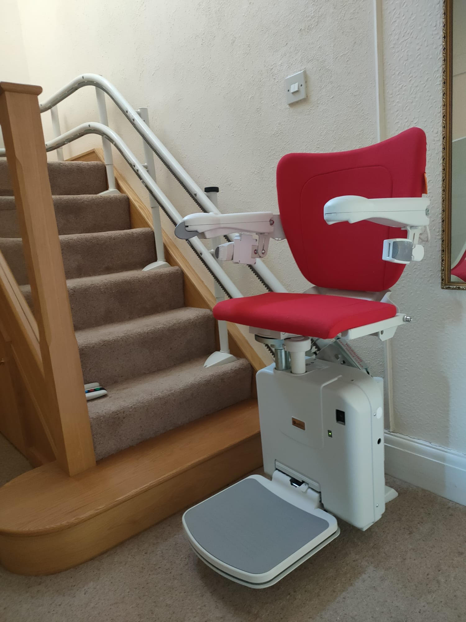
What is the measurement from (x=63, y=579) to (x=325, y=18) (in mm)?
1976

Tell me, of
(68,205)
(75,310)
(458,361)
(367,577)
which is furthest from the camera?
(68,205)

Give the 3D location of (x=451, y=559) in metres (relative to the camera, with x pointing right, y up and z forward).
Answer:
(0.58, -0.66, 1.16)

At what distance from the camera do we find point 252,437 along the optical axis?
1627mm

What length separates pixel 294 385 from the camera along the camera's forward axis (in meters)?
1.23

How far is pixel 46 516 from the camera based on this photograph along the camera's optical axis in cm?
125

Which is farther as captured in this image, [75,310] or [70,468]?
[75,310]

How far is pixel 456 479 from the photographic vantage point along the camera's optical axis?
4.49 ft

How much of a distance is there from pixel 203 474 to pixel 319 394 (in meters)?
0.59

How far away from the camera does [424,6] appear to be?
1.25 metres

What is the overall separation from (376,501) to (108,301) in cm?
142

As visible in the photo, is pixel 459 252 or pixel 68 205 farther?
pixel 68 205

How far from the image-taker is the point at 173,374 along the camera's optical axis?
6.16 feet

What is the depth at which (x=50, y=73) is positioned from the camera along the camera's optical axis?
342 cm

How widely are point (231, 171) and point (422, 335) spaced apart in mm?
1125

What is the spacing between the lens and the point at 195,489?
1501 mm

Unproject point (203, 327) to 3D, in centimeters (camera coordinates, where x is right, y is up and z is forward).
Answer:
(-14, -8, 209)

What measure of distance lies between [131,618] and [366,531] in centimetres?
69

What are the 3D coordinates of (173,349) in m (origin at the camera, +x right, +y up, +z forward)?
(-0.27, -0.18, 1.99)

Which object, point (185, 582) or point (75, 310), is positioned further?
point (75, 310)

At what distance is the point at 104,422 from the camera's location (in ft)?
5.02

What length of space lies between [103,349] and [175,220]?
2.26 ft

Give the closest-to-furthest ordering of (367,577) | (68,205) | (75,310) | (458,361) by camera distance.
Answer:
(367,577)
(458,361)
(75,310)
(68,205)
